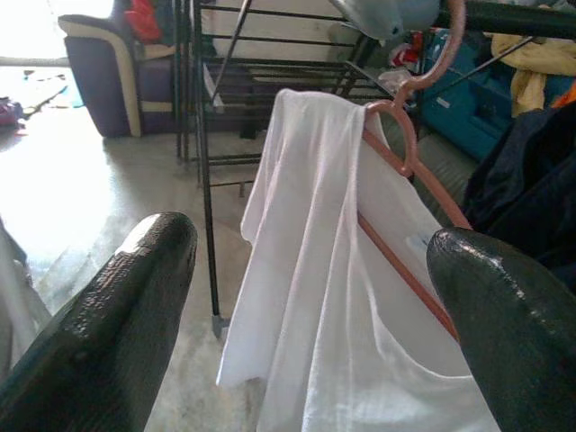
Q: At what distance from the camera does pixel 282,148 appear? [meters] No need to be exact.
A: Roughly 0.39 m from the viewpoint.
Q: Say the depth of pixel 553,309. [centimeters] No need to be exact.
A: Pixel 553,309 sits about 6 cm away.
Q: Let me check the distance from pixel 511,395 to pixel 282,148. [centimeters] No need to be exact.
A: Somewhere around 35 cm.
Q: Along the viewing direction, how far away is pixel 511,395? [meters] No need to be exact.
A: Close to 0.07 m.
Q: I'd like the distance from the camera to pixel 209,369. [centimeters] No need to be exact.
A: Its depth is about 84 cm.
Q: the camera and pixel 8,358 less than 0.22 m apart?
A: No.
